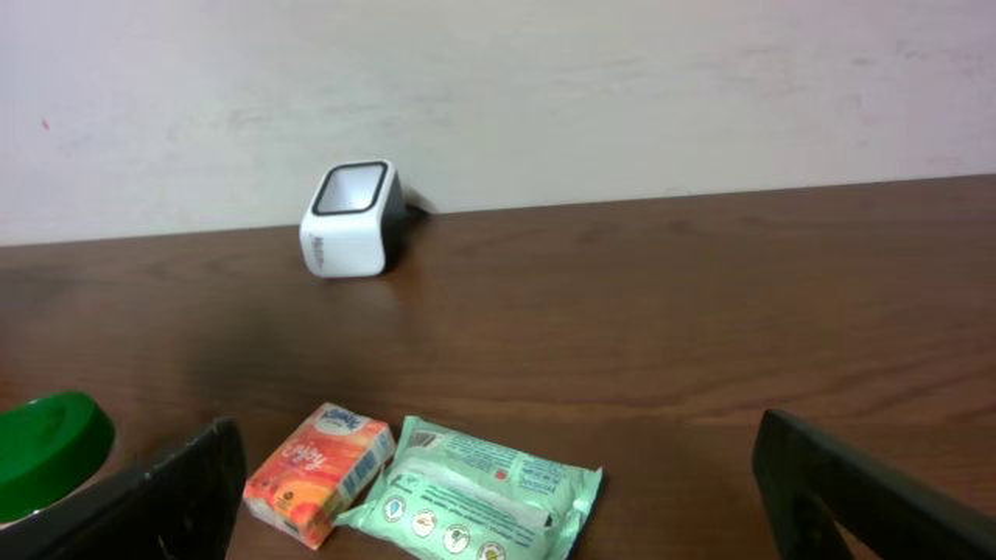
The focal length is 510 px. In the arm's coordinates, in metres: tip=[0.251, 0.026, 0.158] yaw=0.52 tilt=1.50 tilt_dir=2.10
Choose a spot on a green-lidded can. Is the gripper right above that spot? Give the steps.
Green-lidded can: at (47, 451)
Going straight down, the gripper lands: below the image
Error right in the image ≈ -0.231 m
Error up in the image ≈ 0.104 m
Image right, in the arm's axes = (cos(yaw), sin(yaw)) = (cos(0.52), sin(0.52)) = (0.868, 0.497)
Image up, in the arm's axes = (-sin(yaw), cos(yaw)) = (-0.497, 0.868)
Move = error right · image right + error up · image up = -0.231 · (0.868, 0.497) + 0.104 · (-0.497, 0.868) = (-0.252, -0.025) m
Target = tip + move = (0.251, 0.026) + (-0.252, -0.025) = (-0.001, 0.001) m
Distance to move = √((-0.252)² + (-0.025)²) = 0.253 m
Lined up (within 0.02 m)? 0.253 ≥ 0.02, so no
